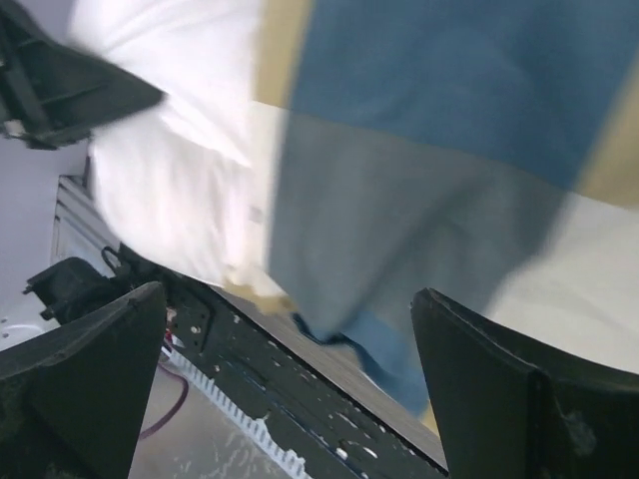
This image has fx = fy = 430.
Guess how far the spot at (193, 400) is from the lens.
about 54.6 centimetres
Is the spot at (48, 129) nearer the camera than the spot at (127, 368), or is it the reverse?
the spot at (127, 368)
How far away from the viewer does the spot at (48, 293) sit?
about 43.3 centimetres
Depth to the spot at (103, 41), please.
about 29.1 centimetres
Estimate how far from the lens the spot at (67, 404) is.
about 8.2 centimetres
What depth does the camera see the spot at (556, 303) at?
about 24.4 centimetres
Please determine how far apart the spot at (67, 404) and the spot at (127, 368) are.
about 2.9 centimetres
